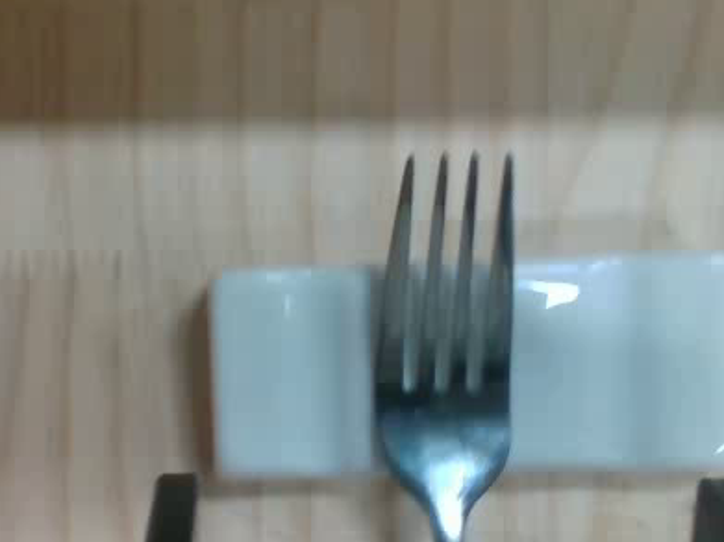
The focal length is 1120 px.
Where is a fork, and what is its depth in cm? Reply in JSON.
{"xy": [443, 359], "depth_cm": 22.7}
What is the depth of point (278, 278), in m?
0.23
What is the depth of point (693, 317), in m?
0.23
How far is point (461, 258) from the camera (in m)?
0.23
